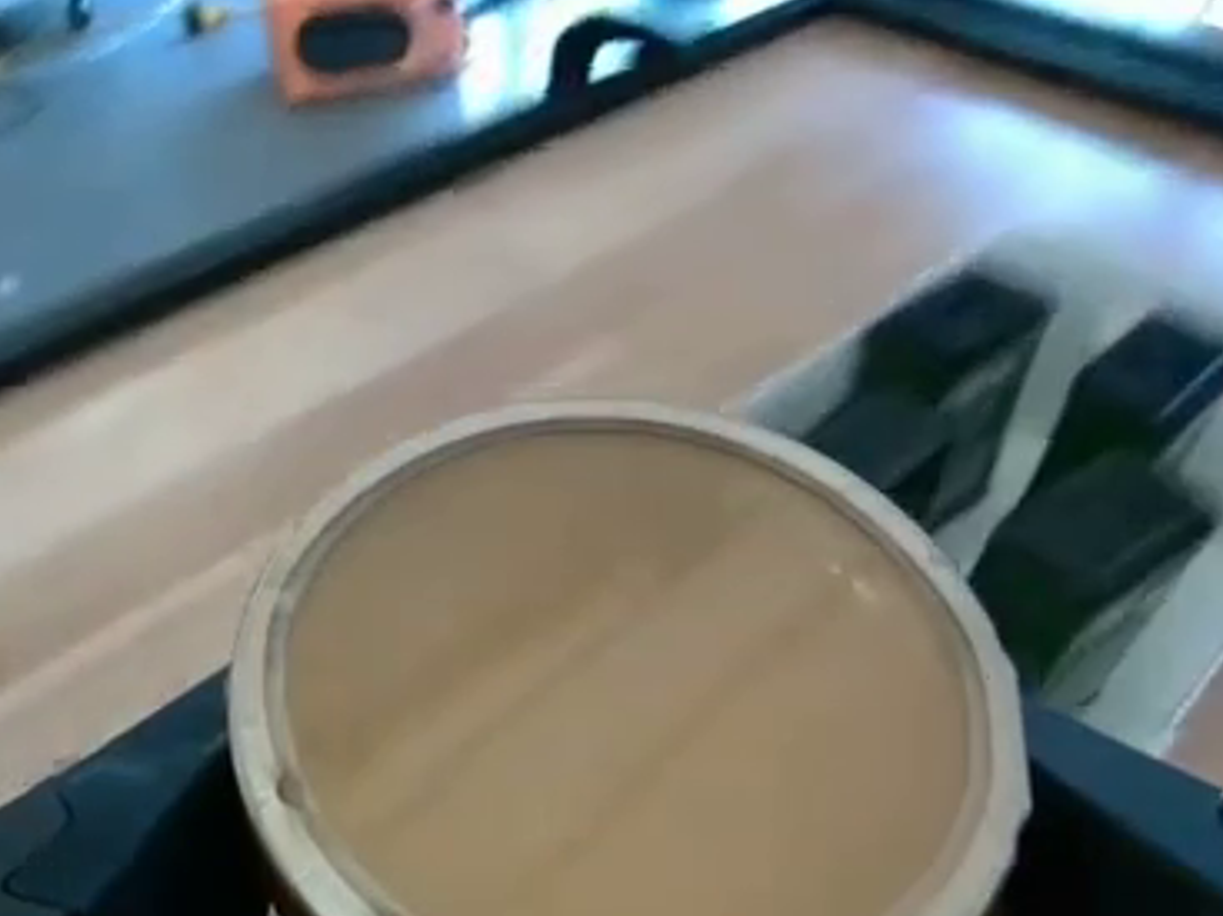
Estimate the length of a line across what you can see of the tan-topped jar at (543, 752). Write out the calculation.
True size ~ 5.8 cm
Endpoints: (231, 752), (1024, 752)
Size in pixels = 1024 - 231 = 793 px
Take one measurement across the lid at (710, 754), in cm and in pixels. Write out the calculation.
True size ~ 5.8 cm
Endpoints: (231, 754), (1024, 754)
Size in pixels = 1024 - 231 = 793 px
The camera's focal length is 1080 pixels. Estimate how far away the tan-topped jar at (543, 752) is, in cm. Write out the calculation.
Distance from the camera = focal length * true size / size in pixels = 1080 * 5.8 / 793 = 7.9 cm
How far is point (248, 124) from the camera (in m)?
2.516
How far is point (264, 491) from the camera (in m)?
0.415
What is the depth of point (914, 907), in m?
0.071
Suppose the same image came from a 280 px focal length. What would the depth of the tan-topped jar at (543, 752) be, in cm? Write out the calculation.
Distance from the camera = focal length * true size / size in pixels = 280 * 5.8 / 793 = 2.0 cm
